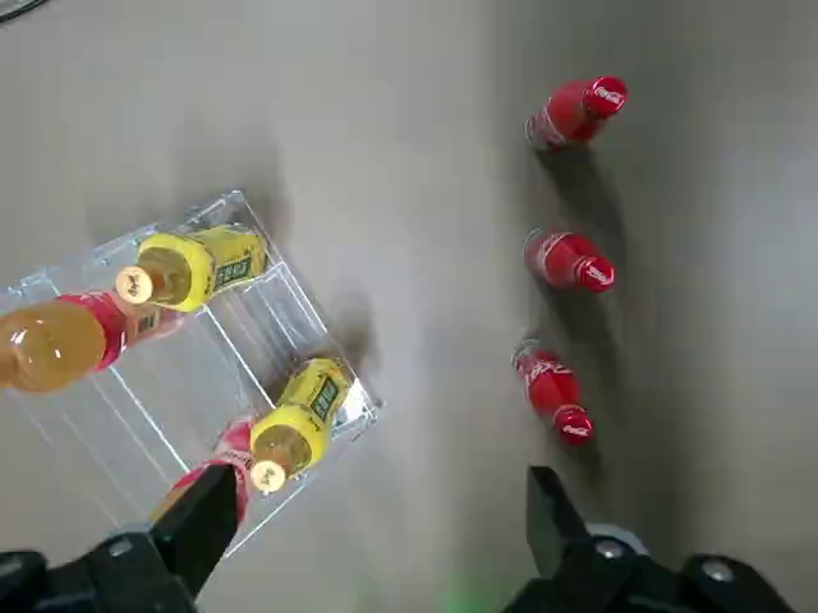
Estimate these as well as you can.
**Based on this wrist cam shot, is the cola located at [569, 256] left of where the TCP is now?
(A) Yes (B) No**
B

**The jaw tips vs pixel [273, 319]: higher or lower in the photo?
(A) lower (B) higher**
A

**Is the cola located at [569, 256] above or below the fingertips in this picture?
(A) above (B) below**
A

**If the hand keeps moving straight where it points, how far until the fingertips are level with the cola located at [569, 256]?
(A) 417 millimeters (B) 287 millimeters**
B

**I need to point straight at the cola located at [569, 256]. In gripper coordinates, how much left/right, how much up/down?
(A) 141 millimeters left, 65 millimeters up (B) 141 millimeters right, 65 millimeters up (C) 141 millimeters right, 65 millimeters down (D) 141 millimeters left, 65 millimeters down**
B

